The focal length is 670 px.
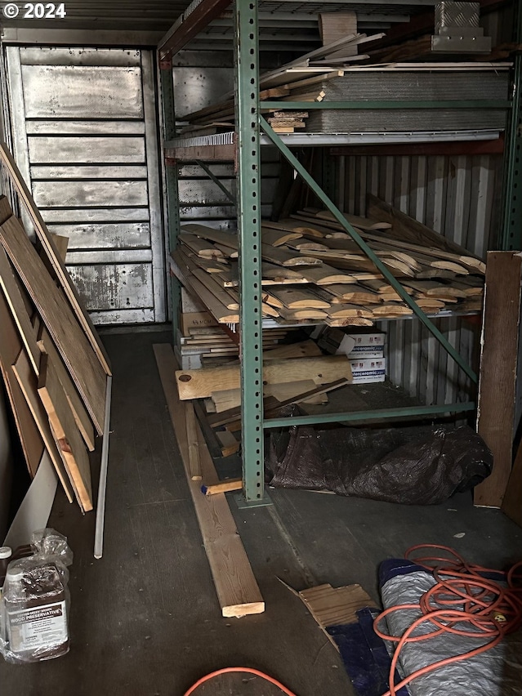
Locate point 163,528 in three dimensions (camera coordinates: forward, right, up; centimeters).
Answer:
(371, -54, -100)

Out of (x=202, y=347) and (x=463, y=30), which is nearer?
(x=463, y=30)

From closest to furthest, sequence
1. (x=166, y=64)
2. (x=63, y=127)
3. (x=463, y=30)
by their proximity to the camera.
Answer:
(x=463, y=30) → (x=166, y=64) → (x=63, y=127)

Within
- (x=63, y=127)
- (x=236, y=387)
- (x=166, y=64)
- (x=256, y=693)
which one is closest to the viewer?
(x=256, y=693)

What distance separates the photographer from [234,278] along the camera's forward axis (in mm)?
4461

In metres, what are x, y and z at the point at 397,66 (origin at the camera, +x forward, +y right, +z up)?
(3.45, 0.71, 1.46)

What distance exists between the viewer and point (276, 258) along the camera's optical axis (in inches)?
161

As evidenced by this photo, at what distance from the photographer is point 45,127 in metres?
7.46

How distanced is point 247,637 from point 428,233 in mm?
3112

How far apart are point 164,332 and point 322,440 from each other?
162 inches

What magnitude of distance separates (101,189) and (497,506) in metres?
5.75

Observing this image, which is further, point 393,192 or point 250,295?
point 393,192

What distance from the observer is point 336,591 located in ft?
10.2

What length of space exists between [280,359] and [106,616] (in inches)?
110

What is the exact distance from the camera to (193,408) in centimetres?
529

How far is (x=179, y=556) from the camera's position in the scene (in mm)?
3427

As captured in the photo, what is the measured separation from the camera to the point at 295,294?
3830 mm

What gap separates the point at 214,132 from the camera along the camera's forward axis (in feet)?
15.8

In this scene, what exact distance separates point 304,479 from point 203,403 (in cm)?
163

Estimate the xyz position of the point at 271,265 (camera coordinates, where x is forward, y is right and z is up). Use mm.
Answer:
(4195, 67, 517)

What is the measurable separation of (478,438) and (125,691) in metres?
2.35

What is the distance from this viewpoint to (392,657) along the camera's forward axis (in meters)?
2.65
